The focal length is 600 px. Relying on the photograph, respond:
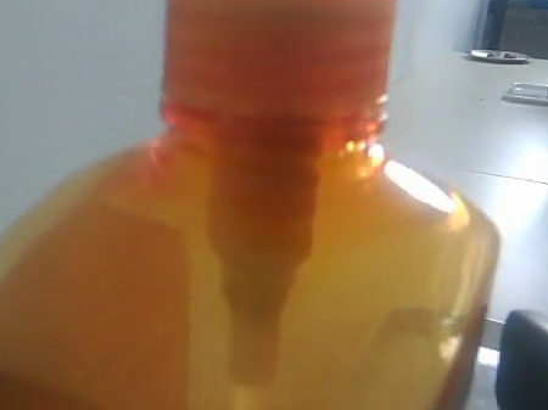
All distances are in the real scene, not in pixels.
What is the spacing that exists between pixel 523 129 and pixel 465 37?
39.87 inches

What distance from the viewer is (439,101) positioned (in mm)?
1165

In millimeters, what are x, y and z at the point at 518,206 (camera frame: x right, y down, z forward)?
(267, 1, 661)

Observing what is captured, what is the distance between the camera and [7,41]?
0.388 meters

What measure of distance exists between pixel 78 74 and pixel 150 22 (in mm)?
101

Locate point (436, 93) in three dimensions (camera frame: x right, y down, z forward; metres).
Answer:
(0.335, -0.231, 1.242)

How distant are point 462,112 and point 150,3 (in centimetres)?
71.8

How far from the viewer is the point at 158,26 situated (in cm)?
53.4

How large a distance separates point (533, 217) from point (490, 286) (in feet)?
0.633

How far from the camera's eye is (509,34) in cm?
267.4

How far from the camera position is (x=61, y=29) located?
0.428m

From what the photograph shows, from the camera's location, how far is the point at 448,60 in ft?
5.559

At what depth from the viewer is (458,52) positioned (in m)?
1.815

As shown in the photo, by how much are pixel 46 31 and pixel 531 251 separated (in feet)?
1.464

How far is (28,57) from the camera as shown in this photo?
0.407 m

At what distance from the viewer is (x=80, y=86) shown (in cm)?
45.8

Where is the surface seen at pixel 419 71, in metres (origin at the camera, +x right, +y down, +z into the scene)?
(0.354, -0.326, 1.466)
